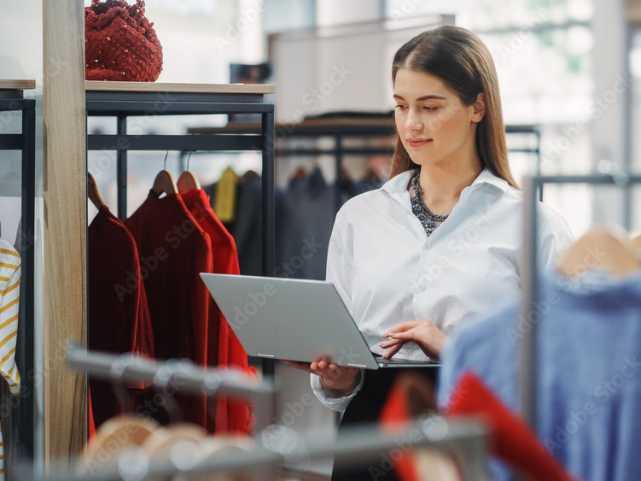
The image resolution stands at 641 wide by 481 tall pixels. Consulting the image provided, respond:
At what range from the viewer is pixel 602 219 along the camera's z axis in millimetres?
4606

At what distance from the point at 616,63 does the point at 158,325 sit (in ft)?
11.9

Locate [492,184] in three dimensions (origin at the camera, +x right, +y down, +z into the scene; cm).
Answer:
(37, -12, 168)

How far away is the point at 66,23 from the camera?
1812 mm

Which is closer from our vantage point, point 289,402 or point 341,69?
point 289,402

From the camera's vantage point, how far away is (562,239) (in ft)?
5.17

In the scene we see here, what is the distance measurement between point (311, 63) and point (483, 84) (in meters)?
3.57

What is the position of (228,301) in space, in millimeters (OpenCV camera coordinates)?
(-166, 109, 1416)

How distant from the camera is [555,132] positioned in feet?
16.0

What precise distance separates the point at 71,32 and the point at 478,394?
148 cm

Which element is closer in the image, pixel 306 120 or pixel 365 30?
pixel 306 120

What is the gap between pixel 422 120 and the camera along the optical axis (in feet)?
5.43

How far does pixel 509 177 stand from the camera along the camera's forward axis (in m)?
1.72

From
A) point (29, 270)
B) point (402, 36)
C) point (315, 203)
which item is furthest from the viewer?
point (402, 36)

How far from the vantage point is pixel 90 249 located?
215 centimetres

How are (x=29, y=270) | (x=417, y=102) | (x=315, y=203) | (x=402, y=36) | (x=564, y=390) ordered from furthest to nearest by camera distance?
(x=402, y=36) > (x=315, y=203) > (x=29, y=270) > (x=417, y=102) > (x=564, y=390)

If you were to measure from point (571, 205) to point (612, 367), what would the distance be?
4.18 m

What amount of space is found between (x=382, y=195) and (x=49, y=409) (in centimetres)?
92

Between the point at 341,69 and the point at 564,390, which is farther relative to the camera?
the point at 341,69

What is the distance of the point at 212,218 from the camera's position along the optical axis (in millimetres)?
2311

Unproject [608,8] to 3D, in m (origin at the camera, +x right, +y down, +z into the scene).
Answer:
(1.77, -1.43, 4.74)

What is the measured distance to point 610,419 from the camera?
85cm

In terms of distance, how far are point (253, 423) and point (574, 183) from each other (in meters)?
1.62
